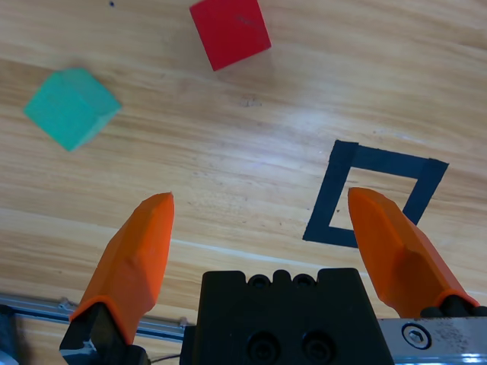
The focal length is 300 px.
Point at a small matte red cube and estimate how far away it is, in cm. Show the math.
Pixel: (230, 26)
Edges: (200, 38), (261, 15)
Size in the image = √((261 - 200)² + (38 - 15)²) = 65 px
True size ≈ 3.9 cm
Depth = focal length × true size / size in the image = 300 × 3.9 / 65 = 18.0 cm
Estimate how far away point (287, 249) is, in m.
0.299
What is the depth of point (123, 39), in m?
0.223
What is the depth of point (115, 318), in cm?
8.2
